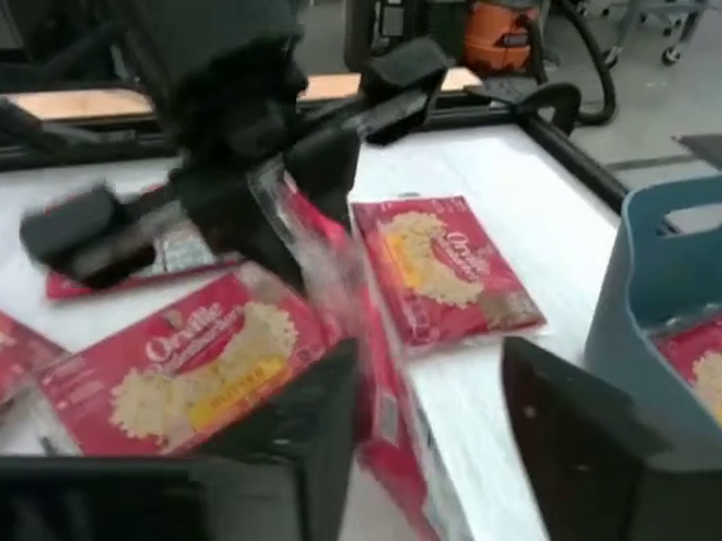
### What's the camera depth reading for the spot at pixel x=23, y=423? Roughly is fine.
around 27cm

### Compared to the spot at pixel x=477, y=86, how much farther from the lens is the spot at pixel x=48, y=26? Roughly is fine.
around 149cm

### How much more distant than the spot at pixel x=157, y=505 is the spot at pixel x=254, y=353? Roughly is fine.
around 26cm

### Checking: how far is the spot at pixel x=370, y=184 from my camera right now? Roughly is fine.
around 46cm

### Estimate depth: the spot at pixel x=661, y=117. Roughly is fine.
around 245cm

